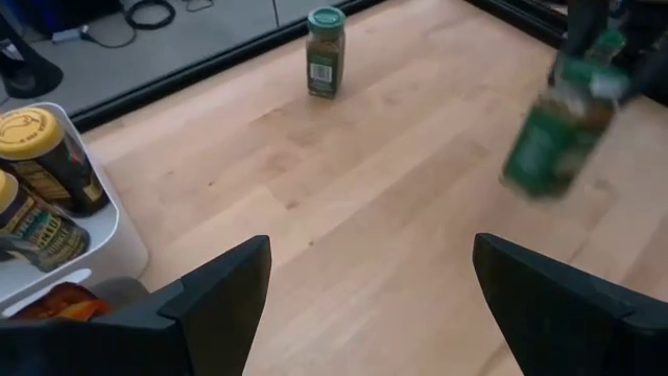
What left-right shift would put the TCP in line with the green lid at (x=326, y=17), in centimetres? Left by 2.4 cm
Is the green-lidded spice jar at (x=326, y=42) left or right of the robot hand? Left
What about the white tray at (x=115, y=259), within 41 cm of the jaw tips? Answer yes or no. Yes
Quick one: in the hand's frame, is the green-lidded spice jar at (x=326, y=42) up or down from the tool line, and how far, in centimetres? Up by 8.6 cm
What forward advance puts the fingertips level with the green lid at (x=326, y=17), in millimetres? 346 mm
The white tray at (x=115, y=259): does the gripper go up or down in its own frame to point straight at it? Down
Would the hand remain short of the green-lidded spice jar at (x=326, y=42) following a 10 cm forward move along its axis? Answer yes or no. Yes
